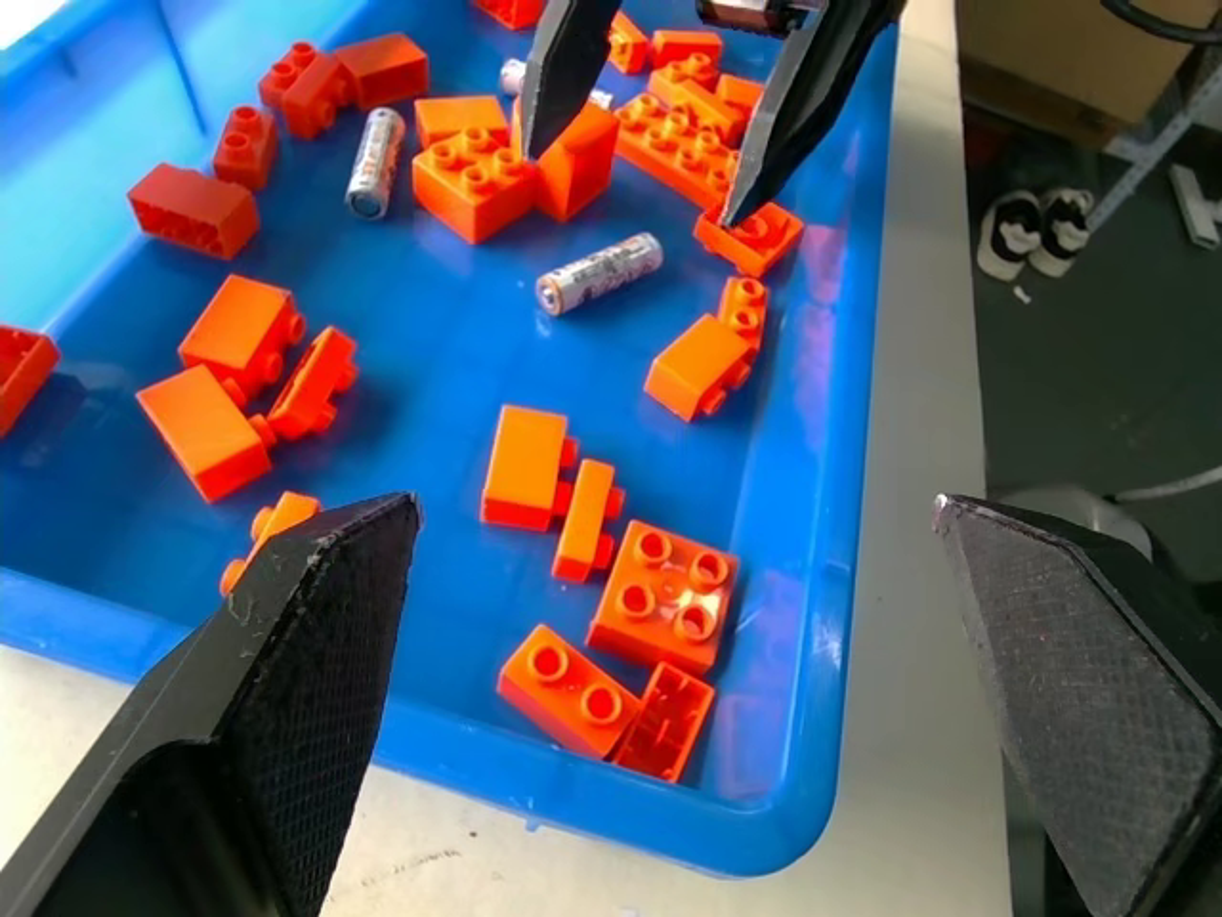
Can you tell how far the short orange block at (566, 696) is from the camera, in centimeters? Approximately 16.5 centimeters
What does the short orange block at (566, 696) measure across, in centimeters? Approximately 1.8 centimeters
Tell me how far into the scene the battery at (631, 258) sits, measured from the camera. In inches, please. Approximately 9.8 inches
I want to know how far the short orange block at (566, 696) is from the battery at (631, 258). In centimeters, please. Approximately 14.6 centimeters
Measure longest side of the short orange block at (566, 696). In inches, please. Approximately 1.1 inches
